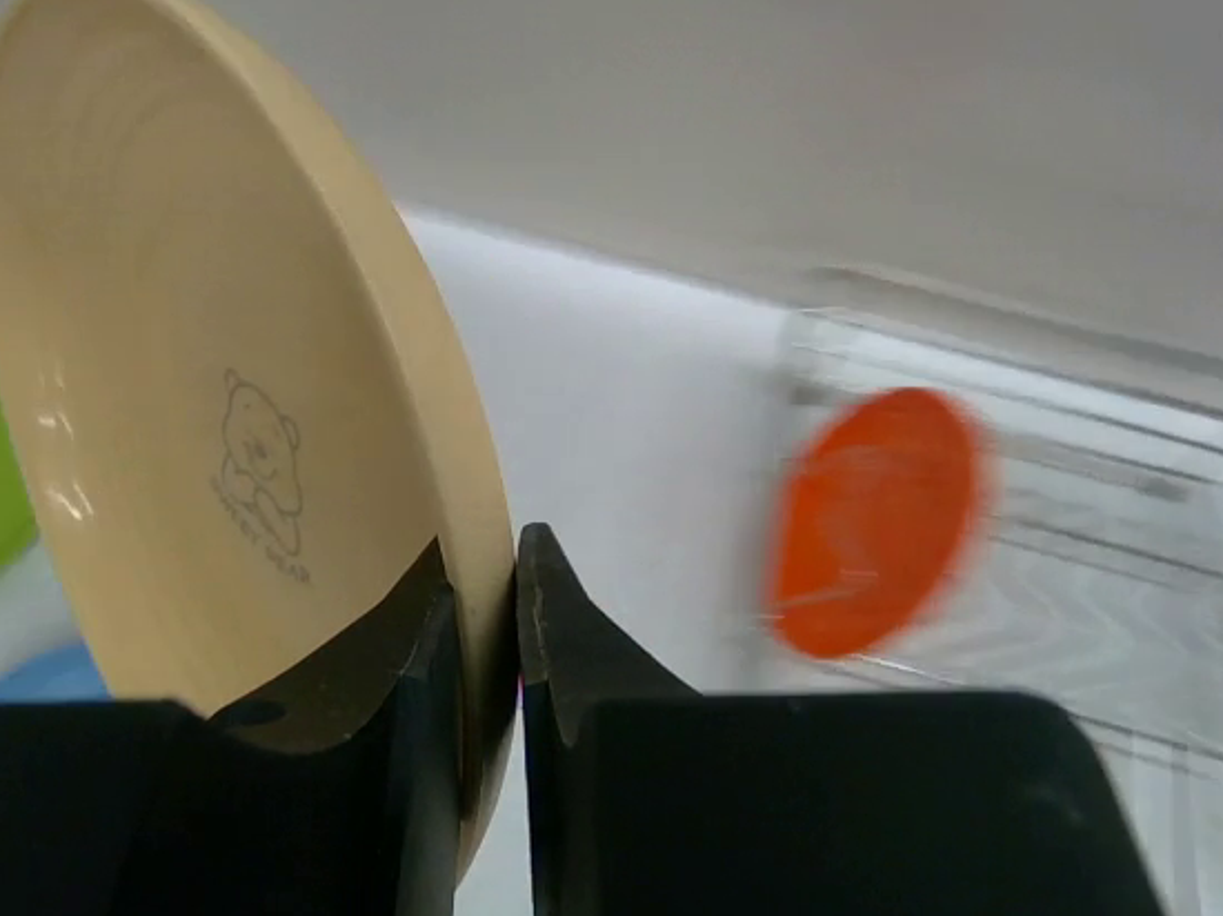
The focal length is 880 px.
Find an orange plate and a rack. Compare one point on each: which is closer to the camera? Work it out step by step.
Orange plate: at (875, 519), depth ≈ 42.2 cm
Rack: at (1106, 556), depth ≈ 54.1 cm
Depths: 42.2 < 54.1
Closer to the camera: orange plate
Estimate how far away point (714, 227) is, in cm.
56.8
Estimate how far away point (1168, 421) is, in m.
0.59
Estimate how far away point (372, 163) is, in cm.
59.1
